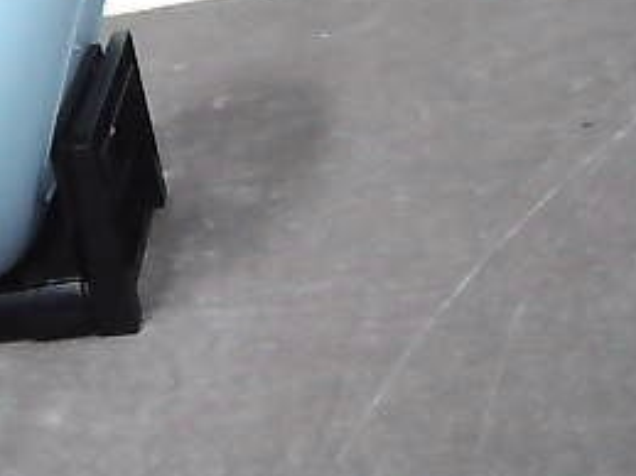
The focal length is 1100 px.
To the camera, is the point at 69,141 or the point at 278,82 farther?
the point at 278,82

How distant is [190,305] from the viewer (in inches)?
16.35

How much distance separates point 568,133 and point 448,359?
0.169 meters

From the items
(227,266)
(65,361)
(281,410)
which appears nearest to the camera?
(281,410)

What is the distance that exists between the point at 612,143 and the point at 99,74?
8.41 inches

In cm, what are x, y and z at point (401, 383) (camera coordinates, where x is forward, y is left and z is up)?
(35.6, -2.7, -4.7)

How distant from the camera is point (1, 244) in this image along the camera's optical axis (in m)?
0.374

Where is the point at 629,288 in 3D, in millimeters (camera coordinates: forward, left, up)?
(387, -103, -18)

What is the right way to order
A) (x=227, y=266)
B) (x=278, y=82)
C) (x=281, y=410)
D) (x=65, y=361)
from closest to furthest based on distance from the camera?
(x=281, y=410)
(x=65, y=361)
(x=227, y=266)
(x=278, y=82)

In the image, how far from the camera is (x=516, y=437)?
1.073 ft

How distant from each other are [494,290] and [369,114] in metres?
0.176

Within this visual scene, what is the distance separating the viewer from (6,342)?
0.408m

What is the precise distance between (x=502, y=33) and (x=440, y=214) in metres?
0.197

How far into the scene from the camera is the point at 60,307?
40.1 centimetres

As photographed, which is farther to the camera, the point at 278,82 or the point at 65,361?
the point at 278,82

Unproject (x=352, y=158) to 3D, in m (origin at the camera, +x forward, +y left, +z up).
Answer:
(0.508, -0.015, 0.035)

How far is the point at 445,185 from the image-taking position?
18.62 inches

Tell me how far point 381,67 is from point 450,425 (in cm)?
30.2

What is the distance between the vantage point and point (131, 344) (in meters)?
0.396

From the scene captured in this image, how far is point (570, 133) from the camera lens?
19.61 inches

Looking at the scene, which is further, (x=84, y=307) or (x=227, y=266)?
(x=227, y=266)

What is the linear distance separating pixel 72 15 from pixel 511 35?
0.315 metres

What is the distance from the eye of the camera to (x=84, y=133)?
1.214 ft
